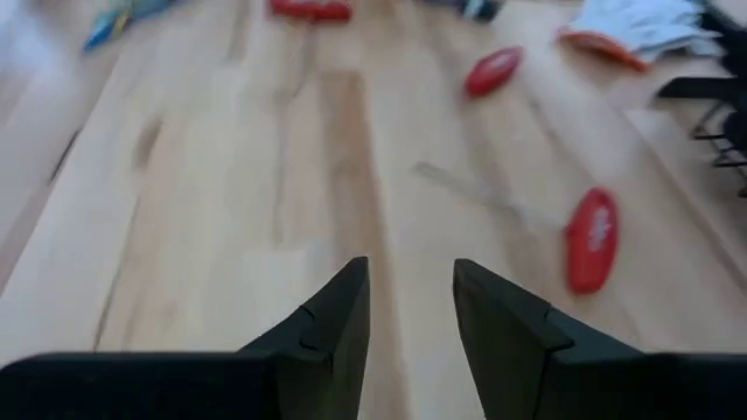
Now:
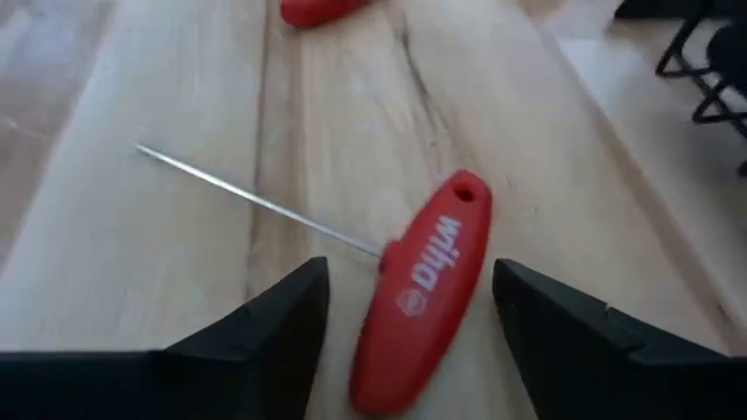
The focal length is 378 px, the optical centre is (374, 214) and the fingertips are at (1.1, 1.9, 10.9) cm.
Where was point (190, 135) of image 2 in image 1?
[438, 160]
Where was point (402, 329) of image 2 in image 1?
[590, 257]
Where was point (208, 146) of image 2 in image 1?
[450, 164]
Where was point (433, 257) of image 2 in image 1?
[596, 227]
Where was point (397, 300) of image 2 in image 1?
[585, 245]
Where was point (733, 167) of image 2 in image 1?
[735, 192]
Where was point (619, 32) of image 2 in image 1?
[659, 105]
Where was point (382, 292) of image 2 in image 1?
[574, 243]
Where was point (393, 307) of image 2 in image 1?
[583, 248]
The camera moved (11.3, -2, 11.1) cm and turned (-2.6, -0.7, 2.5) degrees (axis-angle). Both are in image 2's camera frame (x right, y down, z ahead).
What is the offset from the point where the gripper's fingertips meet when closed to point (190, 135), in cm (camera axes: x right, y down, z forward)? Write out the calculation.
In image 1: (438, 160)
Lens distortion: small
With the camera's turn undone = (438, 160) rotated by (2.6, 0.7, -2.5) degrees = (440, 139)
Shift in x = 440 - 190 = 250 px
Pixels from centre = 440 - 374 = 66 px
Depth = (focal length * move right - pixels from centre * move ahead) / shift = (378 * 11.3 - 66 * 11.1) / 250 = (4271.4 - 732.6) / 250 = 3538.8 / 250 = 14.2 cm
Right of the camera = (x - centre x) * depth / focal length = (190 - 374) * 14.2 / 378 = -6.9 cm
Down from the camera = (y - centre y) * depth / focal length = (135 - 214) * 14.2 / 378 = -3.0 cm
From the fingertips = (right, down, depth) - fingertips = (-6.9, -3.0, 14.2) - (1.1, 1.9, 10.9) = (-8.0, -4.9, 3.3) cm
Would closing now pinch that exact spot? no
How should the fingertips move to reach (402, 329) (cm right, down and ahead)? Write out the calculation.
In image 1: (590, 257)
Lens distortion: small
With the camera's turn undone = (590, 257) rotated by (2.6, 0.7, -2.5) degrees = (597, 230)
Shift in x = 597 - 402 = 195 px
Pixels from centre = 597 - 374 = 223 px
Depth = (focal length * move right - pixels from centre * move ahead) / shift = (378 * 11.3 - 223 * 11.1) / 195 = (4271.4 - 2475.3) / 195 = 1796.1 / 195 = 9.2 cm
Right of the camera = (x - centre x) * depth / focal length = (402 - 374) * 9.2 / 378 = 0.7 cm
Down from the camera = (y - centre y) * depth / focal length = (329 - 214) * 9.2 / 378 = 2.8 cm
From the fingertips = (right, down, depth) - fingertips = (0.7, 2.8, 9.2) - (1.1, 1.9, 10.9) = (-0.4, 0.9, -1.7) cm
Would closing now pinch that exact spot? yes
